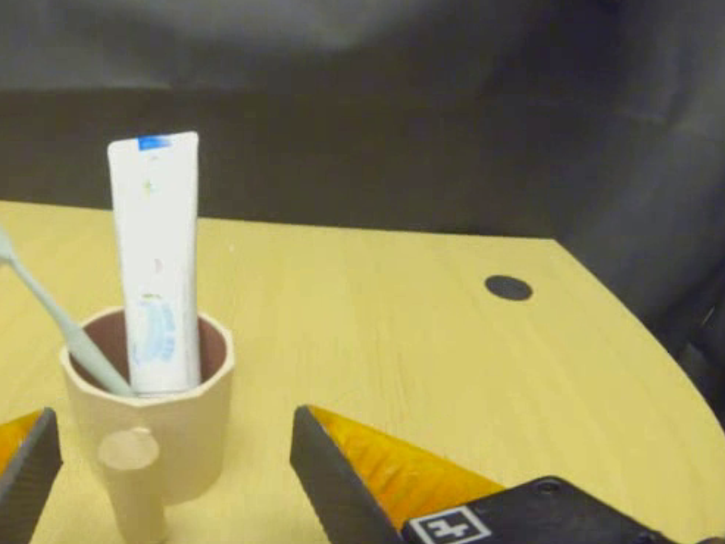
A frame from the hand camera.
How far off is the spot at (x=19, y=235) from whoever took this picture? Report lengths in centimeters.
43.3 cm
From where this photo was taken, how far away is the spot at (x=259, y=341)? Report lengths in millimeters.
351 mm
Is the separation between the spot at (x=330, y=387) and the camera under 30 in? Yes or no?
yes
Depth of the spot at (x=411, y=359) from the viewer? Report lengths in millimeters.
356 mm
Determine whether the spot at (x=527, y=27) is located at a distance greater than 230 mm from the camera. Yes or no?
yes
